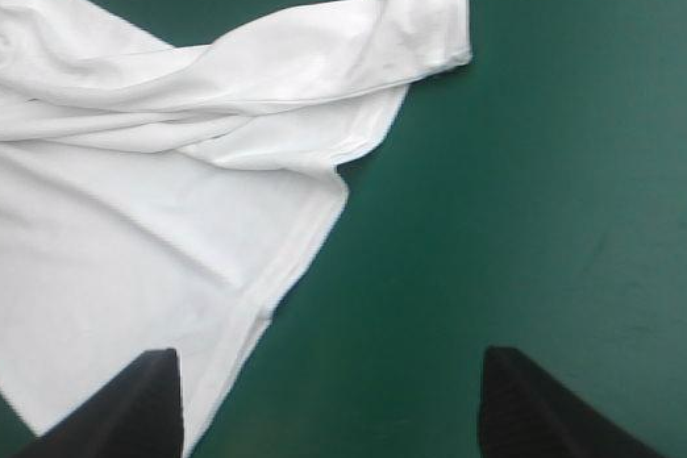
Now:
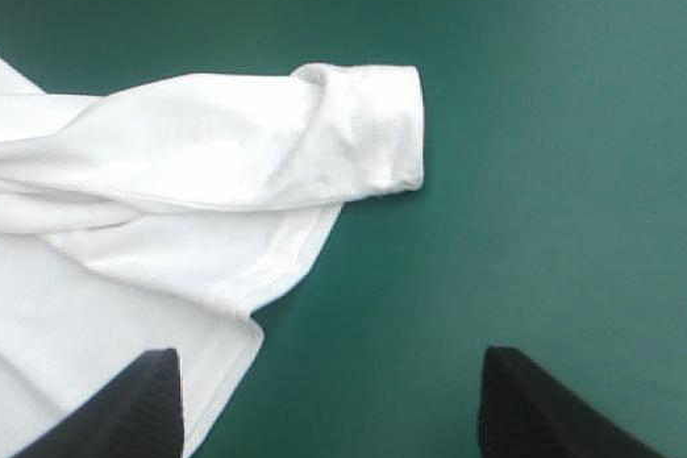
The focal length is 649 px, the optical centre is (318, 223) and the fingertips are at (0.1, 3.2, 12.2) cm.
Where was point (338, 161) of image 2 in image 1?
[400, 50]
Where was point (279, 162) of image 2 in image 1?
[355, 59]
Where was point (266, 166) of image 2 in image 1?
[345, 64]
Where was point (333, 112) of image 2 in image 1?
[394, 14]
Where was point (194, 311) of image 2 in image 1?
[296, 182]
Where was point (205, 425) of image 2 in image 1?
[306, 263]
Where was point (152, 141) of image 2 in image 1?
[258, 61]
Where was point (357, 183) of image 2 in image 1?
[416, 66]
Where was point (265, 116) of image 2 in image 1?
[343, 27]
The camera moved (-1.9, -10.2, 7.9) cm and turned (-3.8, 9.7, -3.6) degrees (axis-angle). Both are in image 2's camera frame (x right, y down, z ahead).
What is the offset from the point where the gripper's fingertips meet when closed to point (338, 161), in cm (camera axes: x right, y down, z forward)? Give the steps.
Same point in image 1: (400, 50)
Lens distortion: small
With the camera's turn undone = (400, 50) rotated by (3.8, -9.7, 3.6) degrees = (302, 7)
Parallax in y = 7 − 161 = -154 px
Pixels from centre = 7 − 223 = -216 px
Depth = (focal length × move down − pixels from centre × move ahead) ÷ parallax = (649 × (-10.2) − (-216) × 7.9) ÷ (-154) = (-6619.8 − (-1706.4)) ÷ (-154) = -4913.4 ÷ (-154) = 31.9 cm
Right of the camera = (x − centre x) × depth ÷ focal length = (338 − 318) × 31.9 ÷ 649 = 1.0 cm
Down from the camera = (y − centre y) × depth ÷ focal length = (161 − 223) × 31.9 ÷ 649 = -3.0 cm
Offset = (right, down, depth) − fingertips = (1.0, -3.0, 31.9) − (0.1, 3.2, 12.2) = (0.9, -6.2, 19.7) cm
If I closed now, would that point be between the fingertips? no
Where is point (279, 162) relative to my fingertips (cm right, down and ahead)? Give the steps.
Same point in image 1: (355, 59)
Lens distortion: small
With the camera's turn undone = (355, 59) rotated by (3.8, -9.7, 3.6) degrees = (256, 11)
Parallax in y = 11 − 162 = -151 px
Pixels from centre = 11 − 223 = -212 px
Depth = (focal length × move down − pixels from centre × move ahead) ÷ parallax = (649 × (-10.2) − (-212) × 7.9) ÷ (-151) = (-6619.8 − (-1674.8)) ÷ (-151) = -4945 ÷ (-151) = 32.7 cm
Right of the camera = (x − centre x) × depth ÷ focal length = (279 − 318) × 32.7 ÷ 649 = -2.0 cm
Down from the camera = (y − centre y) × depth ÷ focal length = (162 − 223) × 32.7 ÷ 649 = -3.1 cm
Offset = (right, down, depth) − fingertips = (-2.0, -3.1, 32.7) − (0.1, 3.2, 12.2) = (-2.1, -6.3, 20.5) cm
If I closed now, would that point be between the fingertips? no
